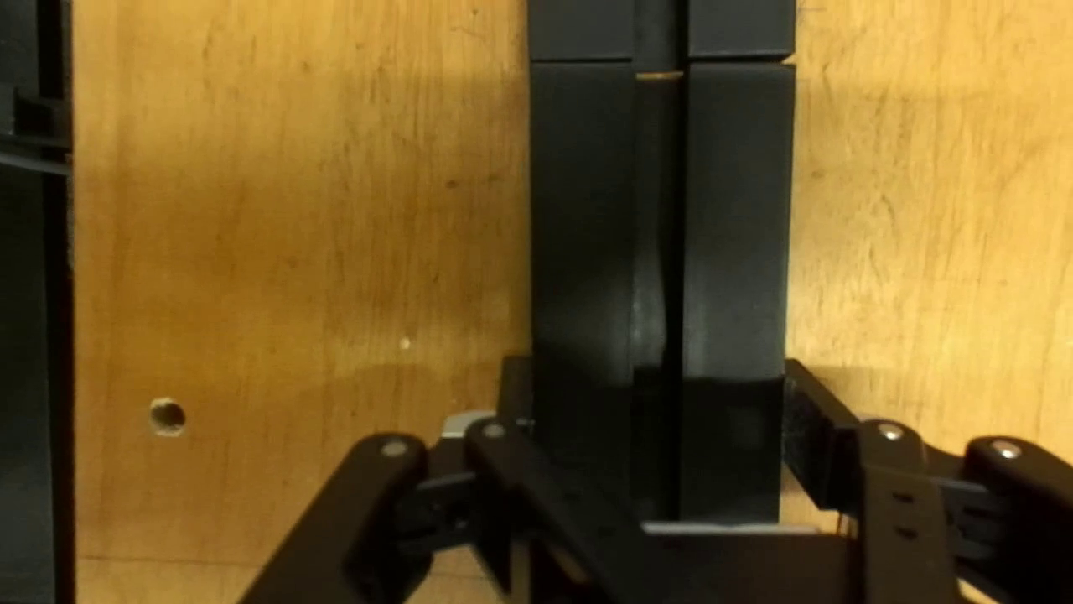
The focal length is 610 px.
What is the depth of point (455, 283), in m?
0.17
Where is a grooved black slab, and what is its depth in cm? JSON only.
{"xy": [739, 145], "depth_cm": 14.9}
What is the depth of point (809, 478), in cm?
14.1
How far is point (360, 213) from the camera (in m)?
0.16
